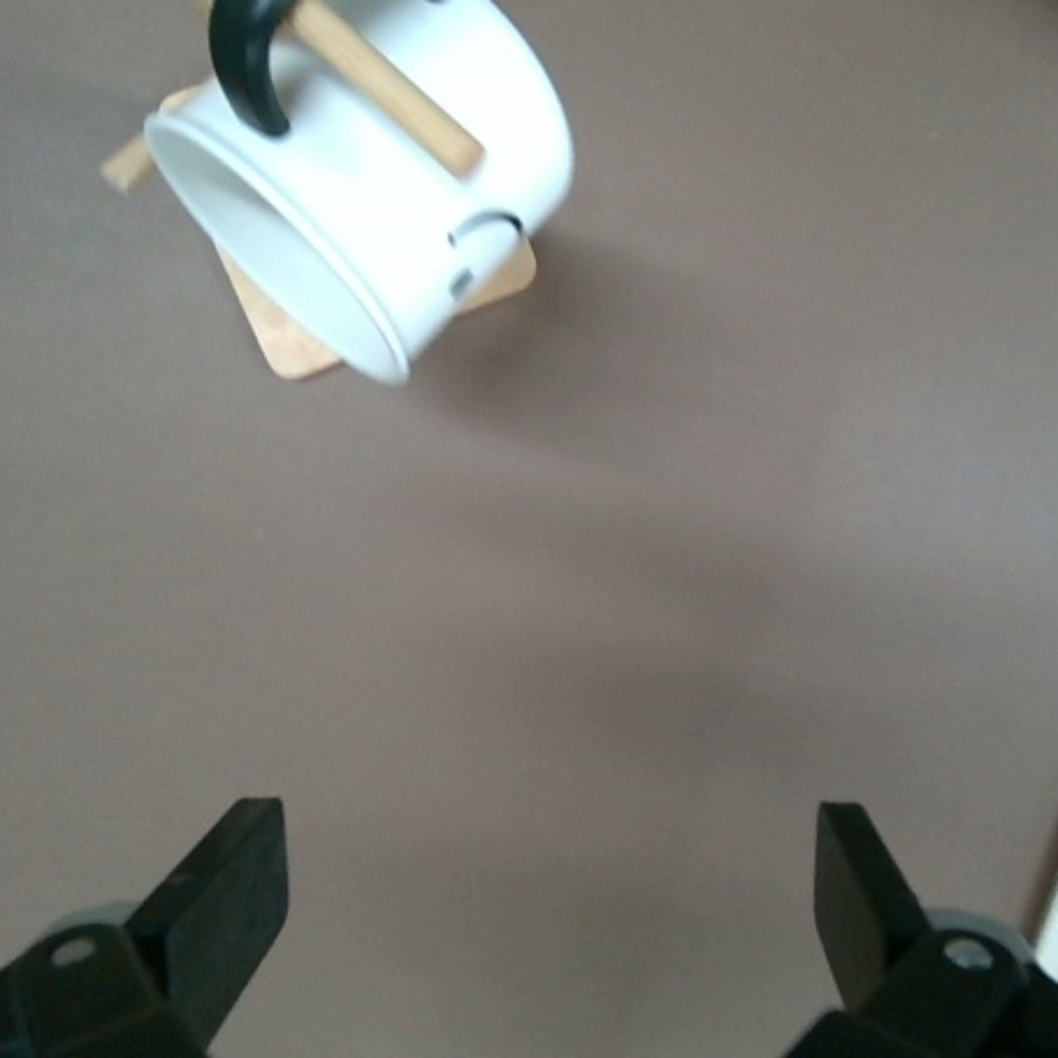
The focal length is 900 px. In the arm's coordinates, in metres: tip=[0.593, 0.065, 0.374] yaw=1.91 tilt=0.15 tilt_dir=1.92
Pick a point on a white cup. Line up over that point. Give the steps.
White cup: pixel (339, 216)
Spot straight below the gripper: (499, 561)
Offset right in the image ≈ -0.045 m
Offset up in the image ≈ 0.131 m
Image right, in the arm's axes = (cos(yaw), sin(yaw)) = (cos(1.91), sin(1.91)) = (-0.333, 0.943)
Image up, in the arm's axes = (-sin(yaw), cos(yaw)) = (-0.943, -0.333)
Move = offset right * image right + offset up * image up = -0.045 * (-0.333, 0.943) + 0.131 * (-0.943, -0.333) = (-0.109, -0.086) m
New position = tip + move = (0.593, 0.065) + (-0.109, -0.086) = (0.484, -0.021) m
Distance to move = sqrt((-0.109)^2 + (-0.086)^2) = 0.139 m
Lined up before the move (within 0.02 m)? 0.139 >= 0.02, so no
